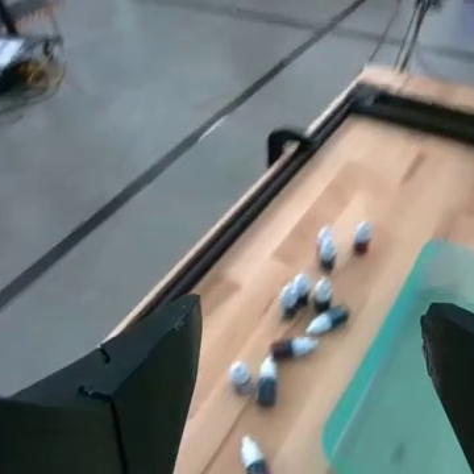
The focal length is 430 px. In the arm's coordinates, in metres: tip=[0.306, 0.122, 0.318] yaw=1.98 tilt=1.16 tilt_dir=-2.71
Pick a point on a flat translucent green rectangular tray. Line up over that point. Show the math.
Flat translucent green rectangular tray: at (410, 382)
Spot straight below the gripper: below the image
Error right in the image ~ 0.106 m
Error up in the image ~ 0.143 m
Image right, in the arm's axes = (cos(yaw), sin(yaw)) = (cos(1.98), sin(1.98)) = (-0.398, 0.917)
Image up, in the arm's axes = (-sin(yaw), cos(yaw)) = (-0.917, -0.398)
Move = error right * image right + error up * image up = 0.106 * (-0.398, 0.917) + 0.143 * (-0.917, -0.398) = (-0.173, 0.040) m
New position = tip + move = (0.306, 0.122) + (-0.173, 0.040) = (0.133, 0.162) m
Length of the move = sqrt((-0.173)**2 + 0.040**2) = 0.178 m
Lined up already (within 0.02 m)? 0.178 >= 0.02, so no
